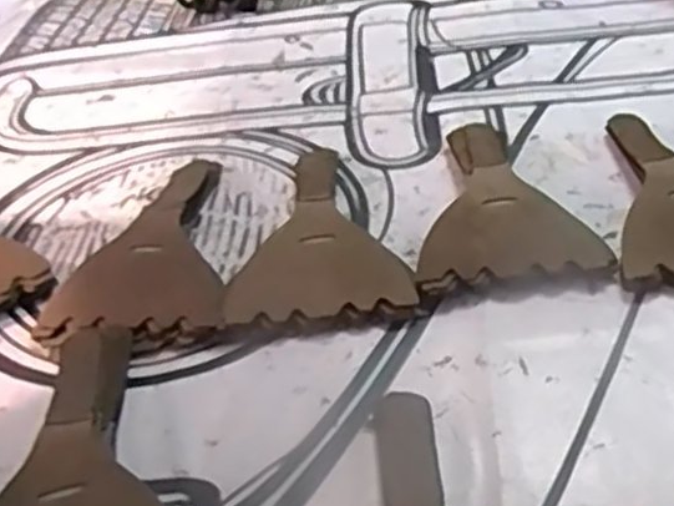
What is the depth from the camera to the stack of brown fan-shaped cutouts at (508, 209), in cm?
71.0
